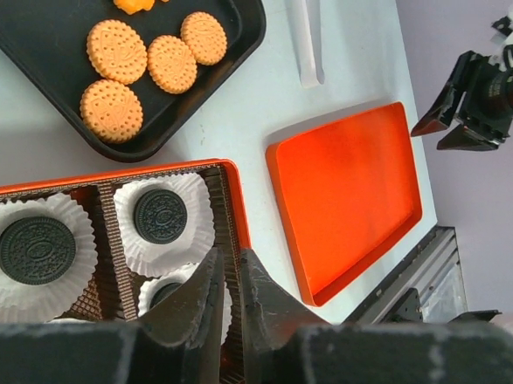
Looking at the orange lid at pixel x=343, y=169 and the black tray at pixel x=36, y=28, the one closer to the robot's fingers is the black tray.
